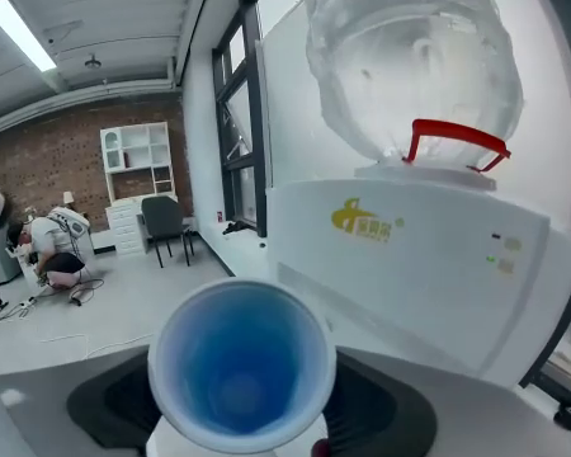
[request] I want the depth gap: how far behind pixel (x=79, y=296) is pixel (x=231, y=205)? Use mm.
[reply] 1237 millimeters
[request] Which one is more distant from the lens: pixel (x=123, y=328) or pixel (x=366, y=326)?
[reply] Pixel (x=123, y=328)
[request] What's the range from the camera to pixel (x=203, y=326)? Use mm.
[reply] 78 millimeters
